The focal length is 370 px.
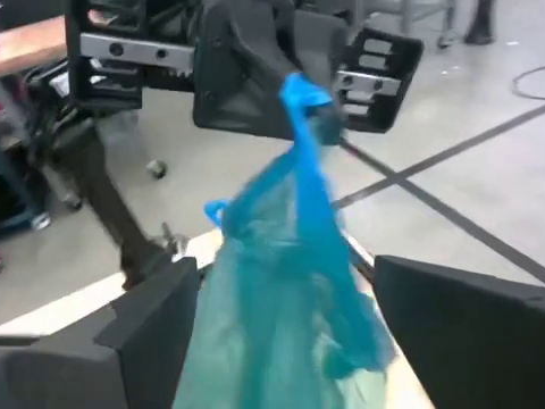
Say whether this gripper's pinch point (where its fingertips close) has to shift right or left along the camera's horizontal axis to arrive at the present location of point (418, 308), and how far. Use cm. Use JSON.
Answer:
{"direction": "right", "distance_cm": 2.8}

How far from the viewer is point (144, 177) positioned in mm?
2626

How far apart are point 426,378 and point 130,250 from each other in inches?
21.41

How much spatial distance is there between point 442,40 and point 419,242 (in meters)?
2.69

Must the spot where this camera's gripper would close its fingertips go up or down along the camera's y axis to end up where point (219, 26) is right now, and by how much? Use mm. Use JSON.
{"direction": "up", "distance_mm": 98}

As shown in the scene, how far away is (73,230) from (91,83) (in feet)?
7.80

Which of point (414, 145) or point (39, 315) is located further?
point (414, 145)

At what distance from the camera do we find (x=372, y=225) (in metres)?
1.90

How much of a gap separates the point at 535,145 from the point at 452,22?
194.8 cm

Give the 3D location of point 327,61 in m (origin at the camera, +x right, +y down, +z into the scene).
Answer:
(0.024, -0.063, 0.164)

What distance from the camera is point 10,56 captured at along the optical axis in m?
1.94

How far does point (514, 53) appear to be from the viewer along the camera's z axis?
127.16 inches

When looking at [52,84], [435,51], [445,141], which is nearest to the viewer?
[52,84]

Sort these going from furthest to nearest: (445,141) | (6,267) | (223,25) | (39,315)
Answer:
(445,141)
(6,267)
(39,315)
(223,25)

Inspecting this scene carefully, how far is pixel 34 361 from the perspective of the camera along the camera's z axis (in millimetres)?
42

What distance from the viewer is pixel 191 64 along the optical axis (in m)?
0.18

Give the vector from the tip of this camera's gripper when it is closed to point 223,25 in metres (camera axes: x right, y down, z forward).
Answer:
(-0.026, -0.098, 0.052)

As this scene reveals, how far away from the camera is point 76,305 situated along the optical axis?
76.0 cm

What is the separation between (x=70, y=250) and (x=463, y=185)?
2.25 meters

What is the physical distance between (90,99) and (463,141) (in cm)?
255.8

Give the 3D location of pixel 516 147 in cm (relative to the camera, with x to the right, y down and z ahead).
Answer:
(142.2, -33.6, 222.8)

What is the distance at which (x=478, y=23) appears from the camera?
3.47 m

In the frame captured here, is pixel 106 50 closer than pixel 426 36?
Yes

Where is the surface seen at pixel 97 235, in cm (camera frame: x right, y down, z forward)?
(-106.2, 18.9, 214.9)

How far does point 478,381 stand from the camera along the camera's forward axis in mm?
63

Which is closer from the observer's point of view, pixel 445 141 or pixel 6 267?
pixel 6 267

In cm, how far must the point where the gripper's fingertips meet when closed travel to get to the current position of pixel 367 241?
178.1
